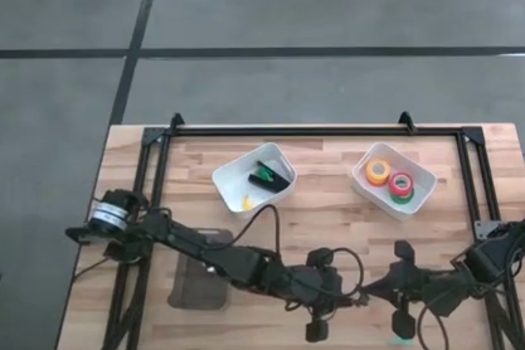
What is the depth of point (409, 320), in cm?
75.6
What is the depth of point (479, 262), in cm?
70.6
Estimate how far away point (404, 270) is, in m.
0.739
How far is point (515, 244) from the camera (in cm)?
69.3
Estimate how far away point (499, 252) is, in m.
0.698
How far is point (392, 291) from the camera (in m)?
0.791
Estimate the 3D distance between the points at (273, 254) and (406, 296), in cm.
24.9
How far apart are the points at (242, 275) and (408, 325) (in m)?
0.322
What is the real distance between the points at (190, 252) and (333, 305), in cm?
28.8
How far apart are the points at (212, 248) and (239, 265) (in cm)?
5.7
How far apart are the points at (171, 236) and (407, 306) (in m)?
0.458
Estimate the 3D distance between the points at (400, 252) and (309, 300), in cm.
21.3
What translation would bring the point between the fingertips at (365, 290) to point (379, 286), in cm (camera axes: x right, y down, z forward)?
2.6, -1.2, -1.7
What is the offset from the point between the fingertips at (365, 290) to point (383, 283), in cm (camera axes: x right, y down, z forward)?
3.2, -2.0, -2.7
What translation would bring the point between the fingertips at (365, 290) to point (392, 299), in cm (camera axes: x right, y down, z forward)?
4.2, 0.1, -6.3
